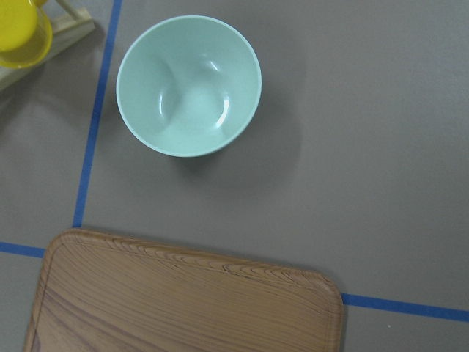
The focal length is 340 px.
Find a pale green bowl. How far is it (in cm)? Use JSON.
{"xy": [189, 82], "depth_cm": 36.3}
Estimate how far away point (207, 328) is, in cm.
32.3
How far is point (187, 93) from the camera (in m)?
0.363
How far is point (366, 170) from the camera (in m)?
0.341
